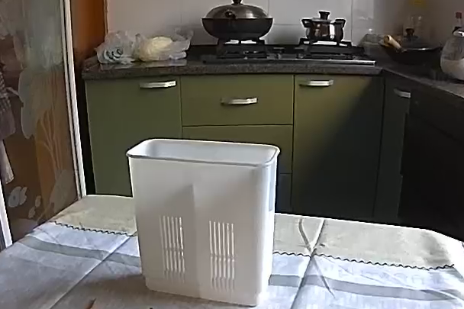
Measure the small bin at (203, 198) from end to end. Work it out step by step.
Real size: about 16.3 cm
Opposite edges: (193, 296), (204, 141)
Size in the image = sqrt((204 - 193)^2 + (296 - 141)^2) = 155 px
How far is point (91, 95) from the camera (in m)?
1.878
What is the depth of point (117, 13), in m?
2.249
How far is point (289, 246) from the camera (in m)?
0.591
